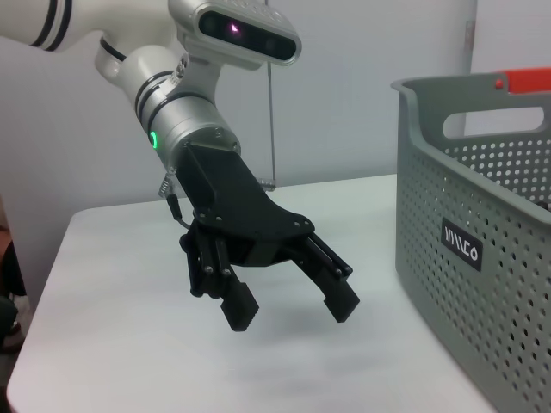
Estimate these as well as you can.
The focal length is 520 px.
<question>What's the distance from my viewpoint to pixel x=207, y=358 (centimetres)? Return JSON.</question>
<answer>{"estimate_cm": 43.1}</answer>
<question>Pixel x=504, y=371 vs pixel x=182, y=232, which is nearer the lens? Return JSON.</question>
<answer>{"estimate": "pixel x=504, y=371"}</answer>
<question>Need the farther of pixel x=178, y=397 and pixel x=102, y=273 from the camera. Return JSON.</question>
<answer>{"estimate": "pixel x=102, y=273"}</answer>
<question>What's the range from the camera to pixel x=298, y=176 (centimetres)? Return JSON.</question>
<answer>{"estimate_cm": 81.9}</answer>
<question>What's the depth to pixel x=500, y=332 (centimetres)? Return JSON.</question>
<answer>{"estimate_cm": 34.2}</answer>
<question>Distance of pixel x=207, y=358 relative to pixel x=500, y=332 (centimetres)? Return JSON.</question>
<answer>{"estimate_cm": 22.5}</answer>
